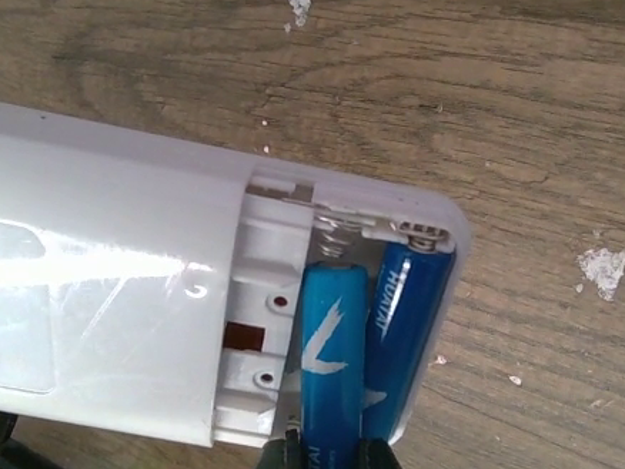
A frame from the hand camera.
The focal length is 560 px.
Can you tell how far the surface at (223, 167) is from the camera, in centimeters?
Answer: I'd estimate 8.8 cm.
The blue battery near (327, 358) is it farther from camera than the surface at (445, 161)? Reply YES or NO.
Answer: NO
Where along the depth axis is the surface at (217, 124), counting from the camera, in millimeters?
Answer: I'd estimate 271 mm.
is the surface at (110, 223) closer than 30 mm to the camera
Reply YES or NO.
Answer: NO
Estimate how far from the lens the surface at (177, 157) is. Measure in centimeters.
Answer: Approximately 8.6 cm.
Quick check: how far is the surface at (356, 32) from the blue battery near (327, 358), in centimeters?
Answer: Approximately 17.7 cm.
